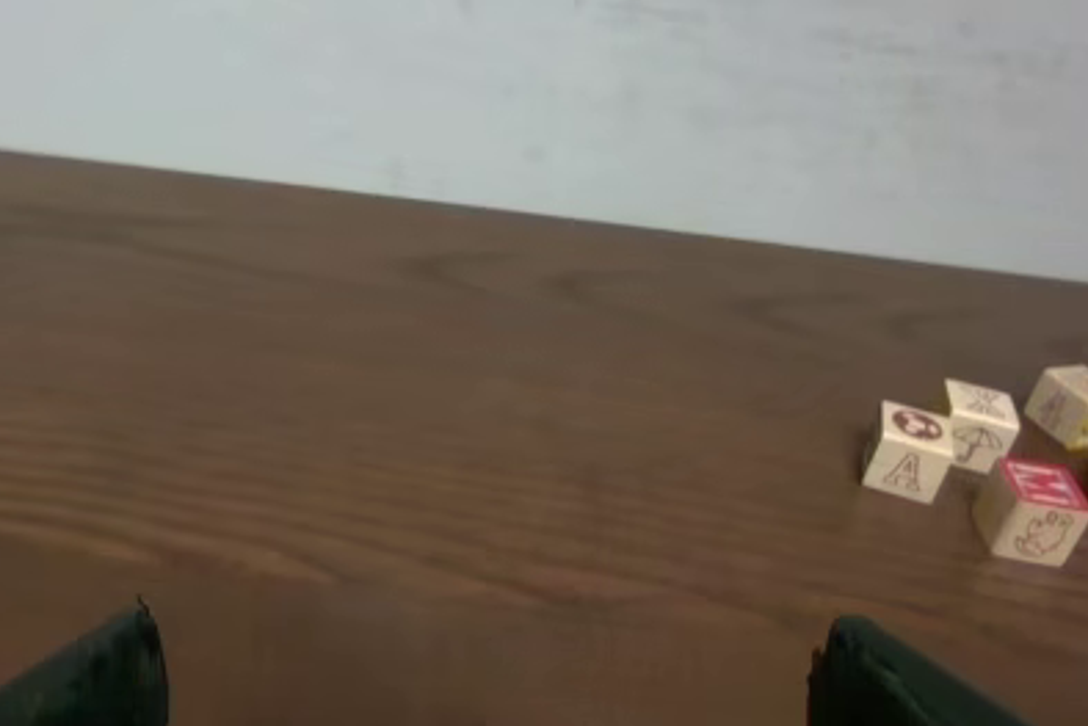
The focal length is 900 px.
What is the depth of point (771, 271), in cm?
58.1
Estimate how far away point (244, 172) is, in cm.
61.6
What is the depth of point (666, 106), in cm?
58.0
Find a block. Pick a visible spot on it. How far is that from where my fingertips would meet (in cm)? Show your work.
Where the fingertips would meet: at (483, 661), depth ≈ 9.5 cm
Block: at (1028, 512), depth ≈ 35.6 cm
Forward = object depth - fingertip depth = 35.6 - 9.5 = 26.1 cm
Right of the fingertips ≈ 21.5 cm
Down from the fingertips ≈ 3.4 cm
Straight-line distance = sqrt(forward^2 + right^2 + down^2) = sqrt(26.1^2 + 21.5^2 + 3.4^2) = 34.0 cm
